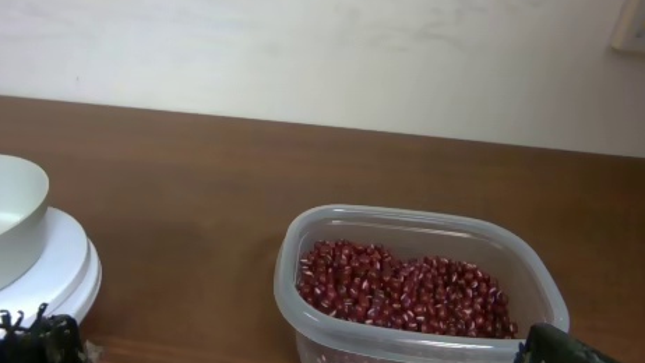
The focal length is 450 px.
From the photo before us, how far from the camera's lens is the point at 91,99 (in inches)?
24.41

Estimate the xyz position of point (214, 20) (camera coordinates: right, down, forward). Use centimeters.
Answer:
(-13.6, -20.3, 56.2)

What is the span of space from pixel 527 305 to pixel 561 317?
3.1 cm

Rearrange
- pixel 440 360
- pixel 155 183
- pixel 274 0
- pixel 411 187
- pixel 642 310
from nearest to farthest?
pixel 440 360, pixel 642 310, pixel 155 183, pixel 411 187, pixel 274 0

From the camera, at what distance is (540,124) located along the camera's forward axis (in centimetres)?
61.3

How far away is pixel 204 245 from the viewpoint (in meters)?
0.382

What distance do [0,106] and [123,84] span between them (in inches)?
6.37

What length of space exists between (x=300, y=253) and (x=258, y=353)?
0.234ft

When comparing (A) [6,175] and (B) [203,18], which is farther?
(B) [203,18]

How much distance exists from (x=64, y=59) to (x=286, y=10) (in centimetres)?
30.9

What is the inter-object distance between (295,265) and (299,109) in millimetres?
380

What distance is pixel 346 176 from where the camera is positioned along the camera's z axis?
510 millimetres

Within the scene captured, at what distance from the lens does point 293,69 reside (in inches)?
23.17

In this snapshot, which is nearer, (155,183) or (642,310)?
(642,310)

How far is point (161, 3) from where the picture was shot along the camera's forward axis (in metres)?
0.554

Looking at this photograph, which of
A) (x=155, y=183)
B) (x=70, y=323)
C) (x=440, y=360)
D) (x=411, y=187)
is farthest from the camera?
(x=411, y=187)

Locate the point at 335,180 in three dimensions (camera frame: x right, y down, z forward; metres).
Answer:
(0.014, -0.001, 0.498)

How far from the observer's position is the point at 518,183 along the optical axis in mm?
532

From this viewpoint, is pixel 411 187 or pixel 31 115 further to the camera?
pixel 31 115

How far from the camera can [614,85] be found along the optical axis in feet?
1.911

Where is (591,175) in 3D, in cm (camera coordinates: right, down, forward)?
(33.3, -0.8, 57.2)

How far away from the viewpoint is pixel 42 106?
0.594 metres

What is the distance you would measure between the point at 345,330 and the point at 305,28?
16.98 inches
